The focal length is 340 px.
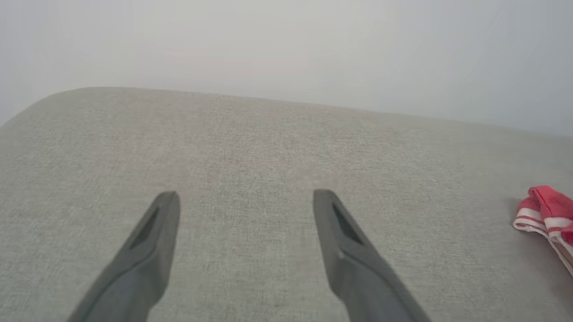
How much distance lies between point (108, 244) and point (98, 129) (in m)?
0.168

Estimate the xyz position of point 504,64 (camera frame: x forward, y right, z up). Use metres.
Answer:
(0.614, 0.380, 0.169)

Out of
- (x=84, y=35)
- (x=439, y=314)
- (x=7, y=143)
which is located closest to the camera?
(x=439, y=314)

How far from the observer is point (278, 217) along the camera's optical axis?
0.852 feet

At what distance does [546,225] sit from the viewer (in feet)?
0.870

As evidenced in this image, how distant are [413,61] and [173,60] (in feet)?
1.375

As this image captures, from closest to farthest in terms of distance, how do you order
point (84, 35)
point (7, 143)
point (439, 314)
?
point (439, 314) < point (7, 143) < point (84, 35)

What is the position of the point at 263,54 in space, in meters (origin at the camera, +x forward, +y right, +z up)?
(0.576, -0.040, 0.185)

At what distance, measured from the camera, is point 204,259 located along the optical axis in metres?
0.224

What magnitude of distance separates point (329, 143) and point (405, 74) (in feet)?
1.114

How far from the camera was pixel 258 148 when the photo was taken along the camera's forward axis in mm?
333

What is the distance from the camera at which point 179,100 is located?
1.351 feet

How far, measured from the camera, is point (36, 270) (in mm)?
202

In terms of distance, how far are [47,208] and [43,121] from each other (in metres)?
0.164

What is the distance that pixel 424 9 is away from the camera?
1.805ft

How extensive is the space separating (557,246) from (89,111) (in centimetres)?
45.8

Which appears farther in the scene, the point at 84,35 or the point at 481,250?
the point at 84,35

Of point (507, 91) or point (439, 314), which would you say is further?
point (507, 91)

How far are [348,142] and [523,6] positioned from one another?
0.440m

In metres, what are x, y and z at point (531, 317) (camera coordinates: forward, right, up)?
(0.225, 0.152, -0.098)

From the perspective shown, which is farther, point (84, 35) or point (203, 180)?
point (84, 35)

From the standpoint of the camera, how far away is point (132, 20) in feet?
1.721

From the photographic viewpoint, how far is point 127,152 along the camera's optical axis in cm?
30.9
